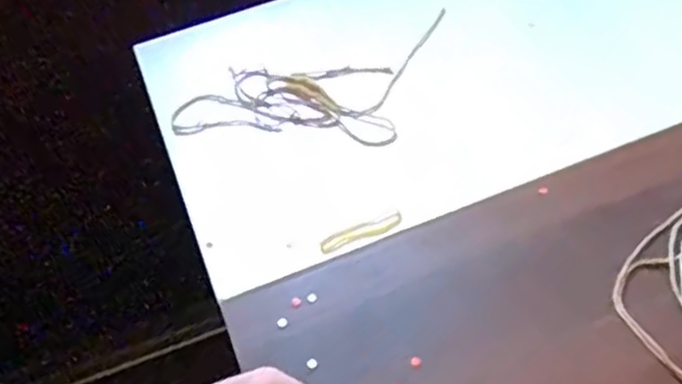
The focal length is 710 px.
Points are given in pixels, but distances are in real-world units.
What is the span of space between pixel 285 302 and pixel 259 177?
108mm

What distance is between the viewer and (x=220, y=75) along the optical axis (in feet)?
2.182

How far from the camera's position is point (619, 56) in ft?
2.588

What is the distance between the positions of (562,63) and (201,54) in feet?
1.291

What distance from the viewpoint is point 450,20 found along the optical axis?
0.730m

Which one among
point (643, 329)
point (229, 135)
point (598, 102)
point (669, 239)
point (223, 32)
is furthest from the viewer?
point (598, 102)

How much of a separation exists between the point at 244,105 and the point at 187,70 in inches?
5.12

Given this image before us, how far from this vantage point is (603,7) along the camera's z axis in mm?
777

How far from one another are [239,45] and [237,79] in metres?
0.106

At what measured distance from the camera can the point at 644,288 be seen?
0.391 m

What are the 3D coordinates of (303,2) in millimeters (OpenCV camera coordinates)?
(-34, -175, 657)

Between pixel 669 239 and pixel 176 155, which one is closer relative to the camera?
pixel 669 239

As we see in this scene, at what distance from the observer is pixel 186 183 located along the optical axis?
0.502 meters

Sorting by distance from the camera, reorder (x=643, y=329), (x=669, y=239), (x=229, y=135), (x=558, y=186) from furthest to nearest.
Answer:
(x=229, y=135) → (x=558, y=186) → (x=669, y=239) → (x=643, y=329)

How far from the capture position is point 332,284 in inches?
16.51

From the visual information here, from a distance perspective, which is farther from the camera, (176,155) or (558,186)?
(176,155)

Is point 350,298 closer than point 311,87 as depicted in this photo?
Yes

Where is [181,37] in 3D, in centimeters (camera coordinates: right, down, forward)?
(-14.2, -13.7, 63.4)

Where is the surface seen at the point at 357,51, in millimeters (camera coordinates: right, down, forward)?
(17, -142, 721)

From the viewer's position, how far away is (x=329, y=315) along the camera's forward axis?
40.9 cm

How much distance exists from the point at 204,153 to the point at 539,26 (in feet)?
1.413

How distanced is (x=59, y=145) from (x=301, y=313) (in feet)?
0.529

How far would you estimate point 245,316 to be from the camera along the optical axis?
412mm
